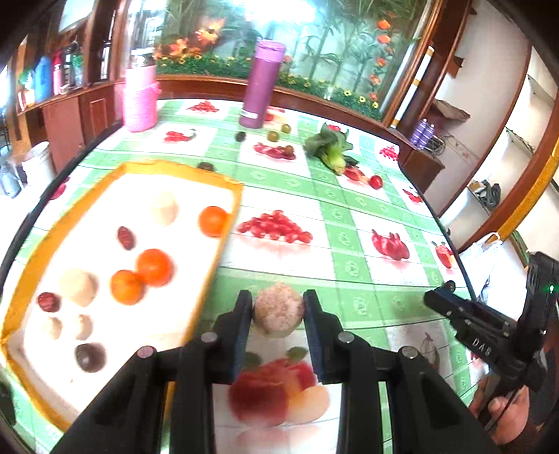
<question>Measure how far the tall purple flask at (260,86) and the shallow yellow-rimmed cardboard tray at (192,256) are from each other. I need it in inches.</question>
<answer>15.6in</answer>
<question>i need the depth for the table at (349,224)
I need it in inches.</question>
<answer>12.6in</answer>
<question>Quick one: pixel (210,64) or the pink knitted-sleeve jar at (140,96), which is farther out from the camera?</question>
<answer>pixel (210,64)</answer>
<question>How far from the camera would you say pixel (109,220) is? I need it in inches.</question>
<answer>8.0in</answer>
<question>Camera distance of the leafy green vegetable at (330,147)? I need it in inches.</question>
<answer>15.8in</answer>
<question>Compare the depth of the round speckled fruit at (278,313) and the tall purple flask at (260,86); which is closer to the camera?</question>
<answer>the round speckled fruit</answer>
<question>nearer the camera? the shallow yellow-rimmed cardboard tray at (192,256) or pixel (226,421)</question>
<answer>pixel (226,421)</answer>
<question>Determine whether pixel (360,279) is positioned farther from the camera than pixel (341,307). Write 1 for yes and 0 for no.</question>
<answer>1</answer>
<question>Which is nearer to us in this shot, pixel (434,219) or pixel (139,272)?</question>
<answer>pixel (139,272)</answer>
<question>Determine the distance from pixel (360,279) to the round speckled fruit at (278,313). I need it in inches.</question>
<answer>7.1in</answer>
